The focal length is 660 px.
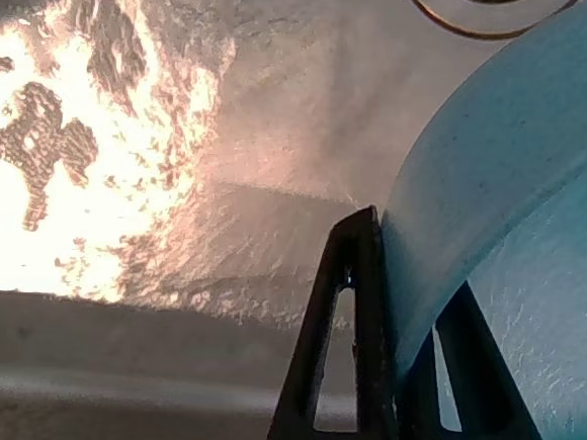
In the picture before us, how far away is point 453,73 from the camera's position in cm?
32.4

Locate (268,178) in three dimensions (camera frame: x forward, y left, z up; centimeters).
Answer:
(31.8, 1.2, 1.9)

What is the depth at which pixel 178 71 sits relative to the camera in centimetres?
29.3

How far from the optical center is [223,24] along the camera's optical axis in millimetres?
291

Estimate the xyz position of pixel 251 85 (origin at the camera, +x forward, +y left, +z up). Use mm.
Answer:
(303, 19, 60)

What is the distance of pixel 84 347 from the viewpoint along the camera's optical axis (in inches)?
12.39

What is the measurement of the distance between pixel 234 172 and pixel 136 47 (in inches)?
2.74

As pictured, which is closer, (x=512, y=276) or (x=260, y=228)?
(x=512, y=276)

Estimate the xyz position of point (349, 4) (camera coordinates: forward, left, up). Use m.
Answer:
(0.301, -0.025, 0.096)

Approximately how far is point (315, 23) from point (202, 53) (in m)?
0.05

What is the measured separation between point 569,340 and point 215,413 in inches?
8.57

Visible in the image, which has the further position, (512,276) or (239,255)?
(239,255)

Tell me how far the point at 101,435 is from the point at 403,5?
245 mm

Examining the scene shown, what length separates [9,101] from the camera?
28.0cm

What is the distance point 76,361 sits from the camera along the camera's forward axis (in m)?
0.32

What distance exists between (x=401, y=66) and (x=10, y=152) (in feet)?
0.59

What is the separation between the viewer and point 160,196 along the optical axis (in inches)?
12.09

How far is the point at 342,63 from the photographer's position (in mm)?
309

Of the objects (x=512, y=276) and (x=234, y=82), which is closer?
(x=512, y=276)

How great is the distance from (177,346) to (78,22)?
0.510 ft

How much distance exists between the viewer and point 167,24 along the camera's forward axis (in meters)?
0.29
